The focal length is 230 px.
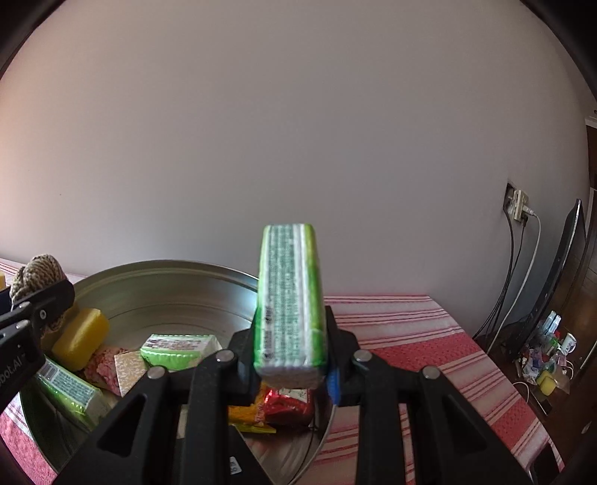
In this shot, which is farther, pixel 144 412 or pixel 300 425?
pixel 300 425

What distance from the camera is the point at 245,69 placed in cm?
20.5

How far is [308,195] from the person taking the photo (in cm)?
28.6

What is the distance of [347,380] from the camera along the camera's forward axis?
0.068 metres

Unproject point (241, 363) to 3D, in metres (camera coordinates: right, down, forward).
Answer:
(-0.018, 0.039, 0.074)

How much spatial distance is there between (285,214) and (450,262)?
0.351 metres

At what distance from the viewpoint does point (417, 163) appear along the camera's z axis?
0.947 feet

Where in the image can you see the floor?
(575, 348)

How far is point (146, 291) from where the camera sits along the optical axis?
227 millimetres

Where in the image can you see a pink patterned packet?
[108,369]

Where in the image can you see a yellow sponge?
(80,337)

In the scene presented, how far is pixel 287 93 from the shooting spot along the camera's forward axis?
0.743 ft

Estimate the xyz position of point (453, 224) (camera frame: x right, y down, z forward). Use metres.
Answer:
(0.303, -0.057, 0.347)

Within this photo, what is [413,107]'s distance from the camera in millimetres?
251

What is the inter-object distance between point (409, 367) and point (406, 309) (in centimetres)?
13.8

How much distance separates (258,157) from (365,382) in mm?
258

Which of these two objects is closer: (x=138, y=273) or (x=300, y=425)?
(x=300, y=425)

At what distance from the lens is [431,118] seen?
0.259m

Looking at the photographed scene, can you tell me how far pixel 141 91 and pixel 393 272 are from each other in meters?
0.471

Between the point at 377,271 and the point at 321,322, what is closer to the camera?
the point at 321,322

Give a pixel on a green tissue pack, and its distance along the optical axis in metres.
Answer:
(289, 298), 0.087 metres
